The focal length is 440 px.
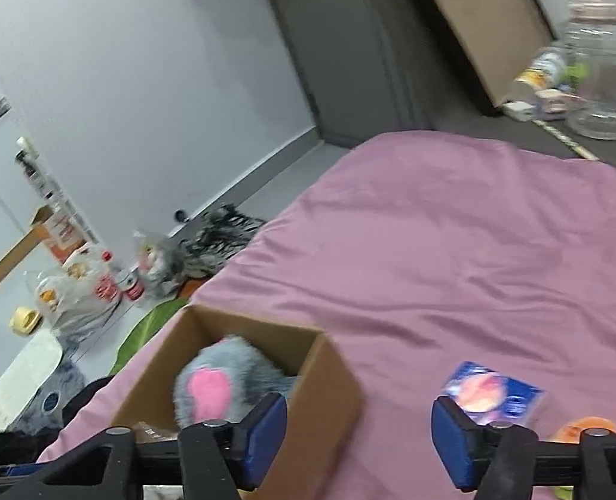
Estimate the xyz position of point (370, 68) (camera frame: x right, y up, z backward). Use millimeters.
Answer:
(181, 568, -1299)

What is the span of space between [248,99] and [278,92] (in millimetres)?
129

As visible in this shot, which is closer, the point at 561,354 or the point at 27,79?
the point at 561,354

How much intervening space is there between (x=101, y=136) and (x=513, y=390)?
130.8 centimetres

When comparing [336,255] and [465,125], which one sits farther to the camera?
[465,125]

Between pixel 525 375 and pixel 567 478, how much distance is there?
260mm

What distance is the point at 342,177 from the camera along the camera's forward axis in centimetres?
59.8

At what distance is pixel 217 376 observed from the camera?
0.316m

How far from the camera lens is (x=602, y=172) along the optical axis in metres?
0.415

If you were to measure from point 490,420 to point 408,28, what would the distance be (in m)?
0.596

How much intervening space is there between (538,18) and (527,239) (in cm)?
65.7

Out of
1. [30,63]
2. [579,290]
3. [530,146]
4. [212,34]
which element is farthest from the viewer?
[212,34]

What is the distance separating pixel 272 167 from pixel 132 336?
0.777 metres

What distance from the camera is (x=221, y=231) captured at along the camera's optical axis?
1317 millimetres

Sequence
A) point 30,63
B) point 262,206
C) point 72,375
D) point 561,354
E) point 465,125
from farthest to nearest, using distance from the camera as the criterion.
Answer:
point 262,206, point 72,375, point 30,63, point 465,125, point 561,354

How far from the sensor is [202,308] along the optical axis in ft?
1.227

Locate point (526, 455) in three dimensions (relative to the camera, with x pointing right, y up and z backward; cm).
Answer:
(4.3, -4.0, -7.4)

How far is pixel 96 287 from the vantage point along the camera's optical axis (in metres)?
1.343

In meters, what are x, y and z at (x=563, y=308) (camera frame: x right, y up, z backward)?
(0.212, -0.045, -0.327)

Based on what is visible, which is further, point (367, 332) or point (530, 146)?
point (530, 146)

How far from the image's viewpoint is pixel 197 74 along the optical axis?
4.430 feet

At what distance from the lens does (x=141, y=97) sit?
1.265m

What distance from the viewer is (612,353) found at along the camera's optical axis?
28.1cm
